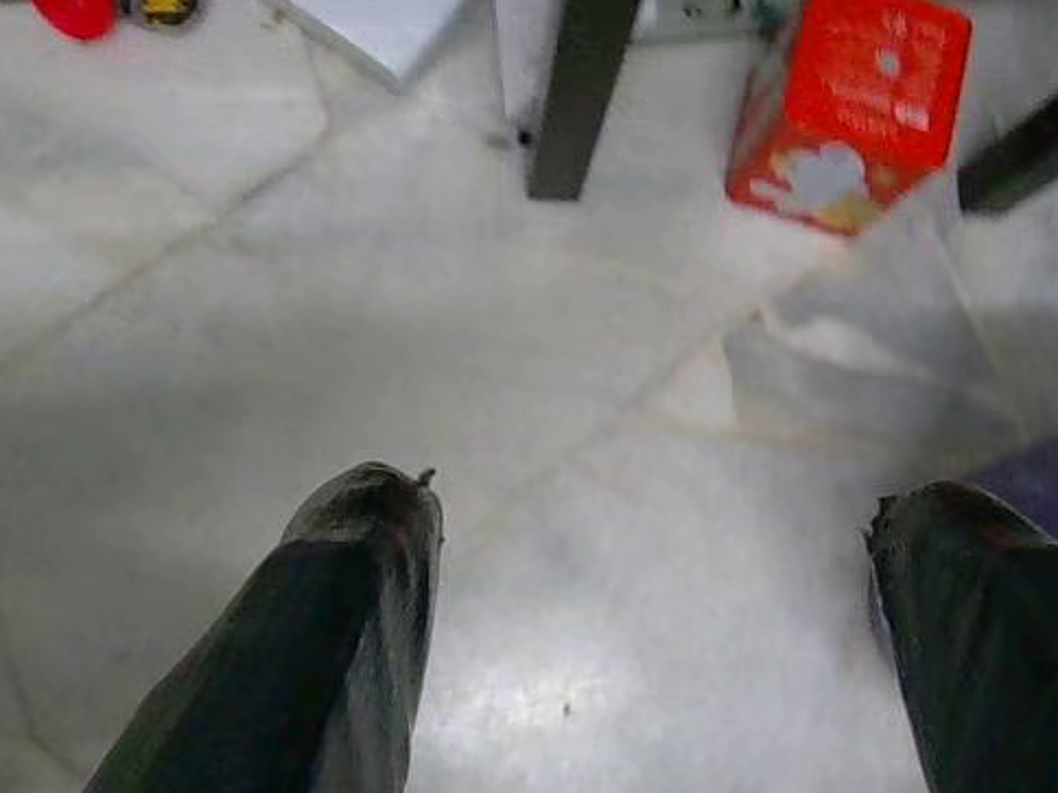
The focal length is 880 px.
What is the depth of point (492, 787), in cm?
61.1
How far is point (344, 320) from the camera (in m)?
0.614
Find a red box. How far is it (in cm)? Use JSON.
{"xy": [849, 95], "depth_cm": 55.5}
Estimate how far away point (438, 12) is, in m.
0.612
